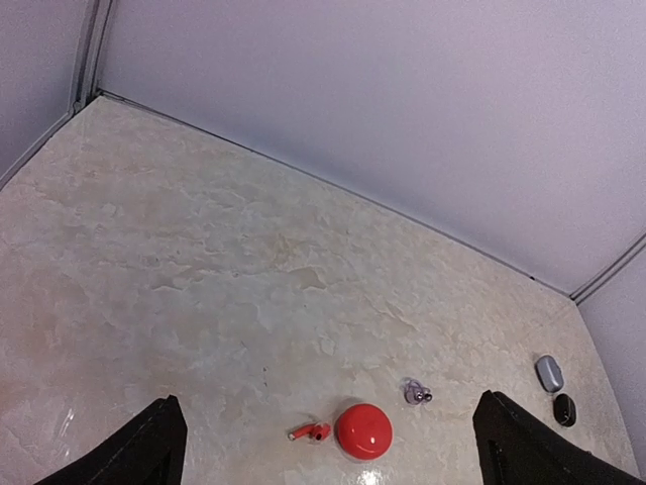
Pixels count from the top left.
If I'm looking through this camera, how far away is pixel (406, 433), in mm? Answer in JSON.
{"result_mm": 296}
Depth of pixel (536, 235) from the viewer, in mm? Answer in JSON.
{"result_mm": 664}
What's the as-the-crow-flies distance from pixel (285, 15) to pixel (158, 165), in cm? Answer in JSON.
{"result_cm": 24.3}
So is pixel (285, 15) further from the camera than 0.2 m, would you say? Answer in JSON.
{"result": true}
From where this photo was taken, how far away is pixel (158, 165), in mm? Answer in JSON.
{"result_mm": 374}
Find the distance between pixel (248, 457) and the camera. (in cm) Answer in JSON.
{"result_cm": 22.1}
